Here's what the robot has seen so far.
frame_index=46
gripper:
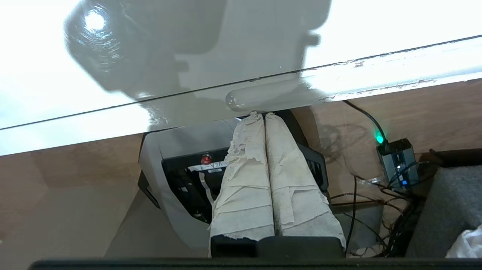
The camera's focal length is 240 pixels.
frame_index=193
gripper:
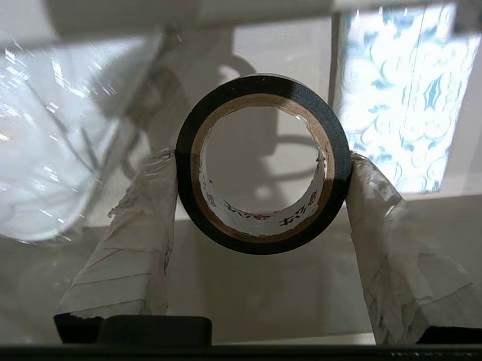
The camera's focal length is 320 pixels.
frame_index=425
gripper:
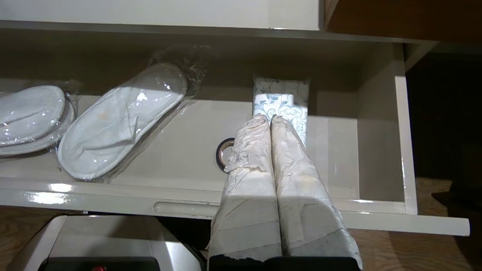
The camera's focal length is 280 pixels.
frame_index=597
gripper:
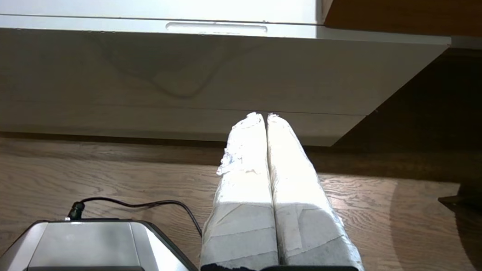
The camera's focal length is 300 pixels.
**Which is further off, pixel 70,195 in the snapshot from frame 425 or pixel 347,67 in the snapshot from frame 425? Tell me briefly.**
The more distant is pixel 347,67 in the snapshot from frame 425.

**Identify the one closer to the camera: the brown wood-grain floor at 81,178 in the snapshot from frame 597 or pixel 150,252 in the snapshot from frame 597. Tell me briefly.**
Closer: pixel 150,252 in the snapshot from frame 597

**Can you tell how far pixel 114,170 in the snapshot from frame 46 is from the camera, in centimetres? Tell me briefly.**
It's 110.0 cm away.

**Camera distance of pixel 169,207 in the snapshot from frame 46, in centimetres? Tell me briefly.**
That's 83.7 cm.

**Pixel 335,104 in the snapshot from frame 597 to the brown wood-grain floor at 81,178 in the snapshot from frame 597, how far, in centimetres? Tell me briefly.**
My estimate is 77.5 cm.

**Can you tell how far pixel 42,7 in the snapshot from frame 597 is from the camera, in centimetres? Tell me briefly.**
36.7 cm or so.

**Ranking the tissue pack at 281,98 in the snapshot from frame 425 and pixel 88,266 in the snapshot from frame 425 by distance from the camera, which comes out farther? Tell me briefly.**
It would be pixel 88,266 in the snapshot from frame 425.

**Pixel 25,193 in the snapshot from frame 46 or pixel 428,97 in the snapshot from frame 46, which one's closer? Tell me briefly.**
I'd say pixel 428,97 in the snapshot from frame 46.

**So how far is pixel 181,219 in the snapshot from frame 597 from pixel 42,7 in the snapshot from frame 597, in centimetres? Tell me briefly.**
64.5 cm

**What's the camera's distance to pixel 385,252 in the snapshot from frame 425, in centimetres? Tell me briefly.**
The depth is 83.5 cm.

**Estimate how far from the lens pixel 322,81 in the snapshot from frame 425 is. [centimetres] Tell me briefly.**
Roughly 54.3 cm.

